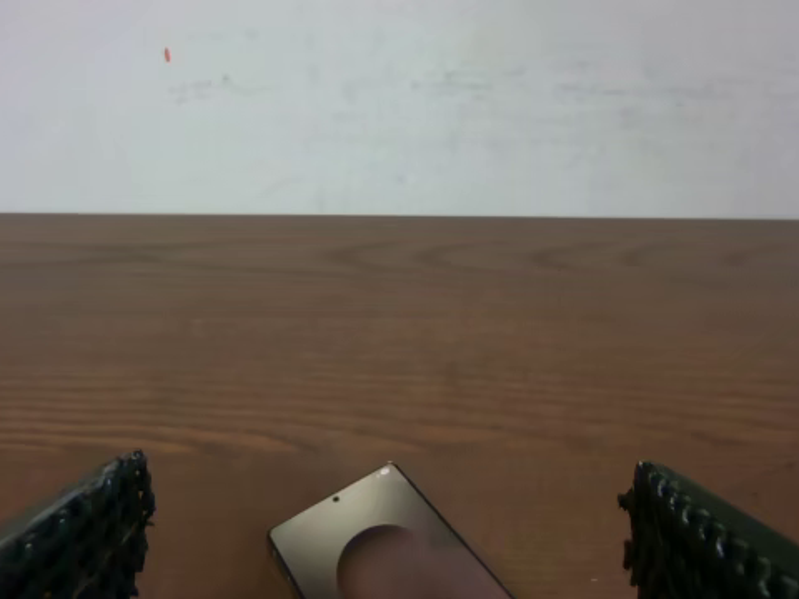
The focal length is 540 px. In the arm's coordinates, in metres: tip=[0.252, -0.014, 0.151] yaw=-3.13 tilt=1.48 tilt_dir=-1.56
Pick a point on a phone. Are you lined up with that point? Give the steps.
Phone: at (370, 546)
Where the gripper would land if lowered vertically: below the image
Gap right in the image ~ -0.010 m
Gap up in the image ~ 0.093 m
Image right, in the arm's axes = (cos(yaw), sin(yaw)) = (cos(-3.13), sin(-3.13)) = (-1.000, -0.012)
Image up, in the arm's axes = (-sin(yaw), cos(yaw)) = (0.012, -1.000)
Move = gap right * image right + gap up * image up = -0.010 * (-1.000, -0.012) + 0.093 * (0.012, -1.000) = (0.011, -0.093) m
Goal = tip + move = (0.252, -0.014) + (0.011, -0.093) = (0.263, -0.107) m
Distance to move = sqrt(0.011**2 + (-0.093)**2) = 0.094 m
Lined up (within 0.02 m)? 0.094 >= 0.02, so no
